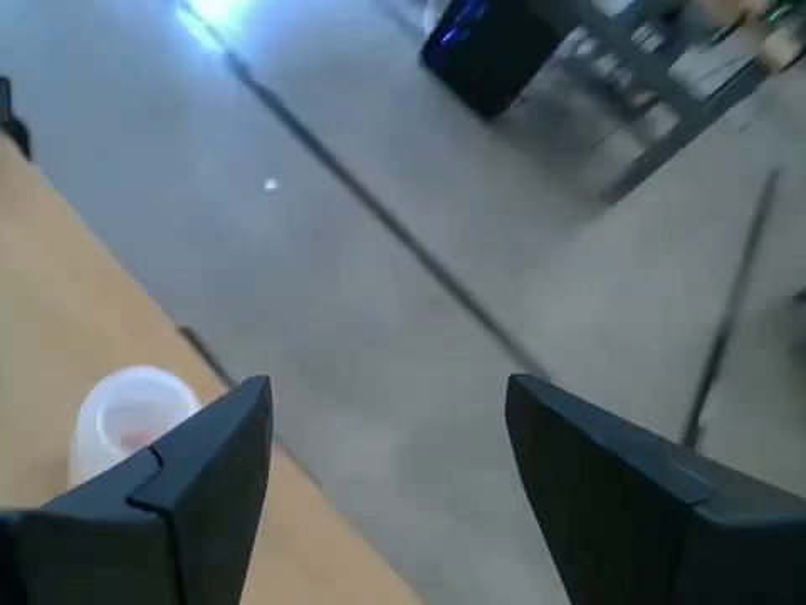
Operator: In camera terms, does the TCP go up or down to point at the whitish bottle at 135,419?
Robot: Down.
Operator: Before grasping the whitish bottle at 135,419, should you move the gripper right? Return a boolean.
Robot: False
Operator: please estimate depth for the whitish bottle at 135,419
Robot: 5.7 in.
